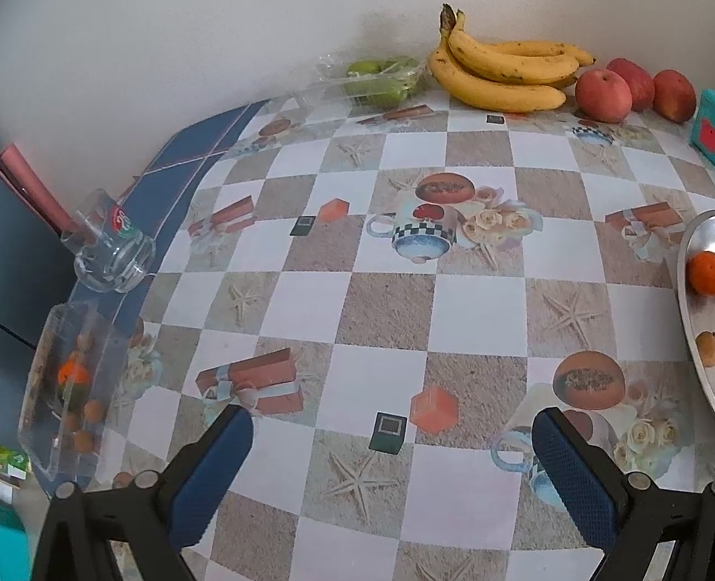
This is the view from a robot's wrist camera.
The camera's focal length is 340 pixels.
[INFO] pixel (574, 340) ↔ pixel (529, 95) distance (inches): 11.3
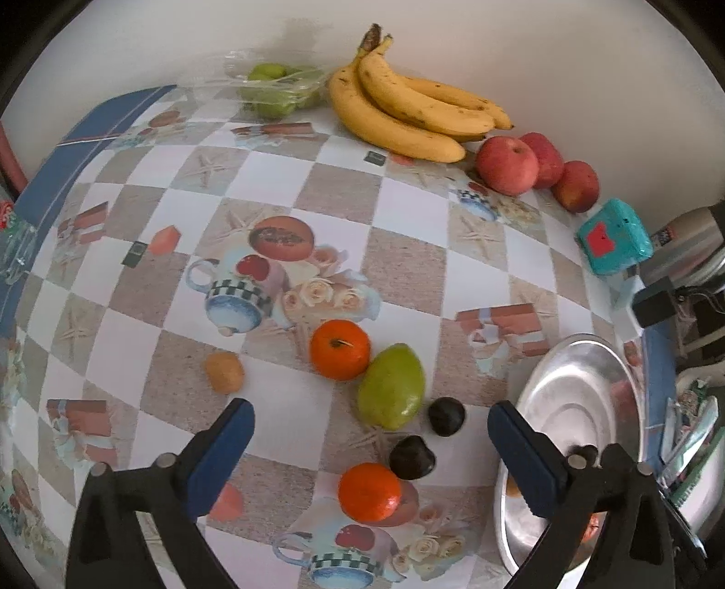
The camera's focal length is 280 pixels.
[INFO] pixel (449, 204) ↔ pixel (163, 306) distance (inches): 10.3
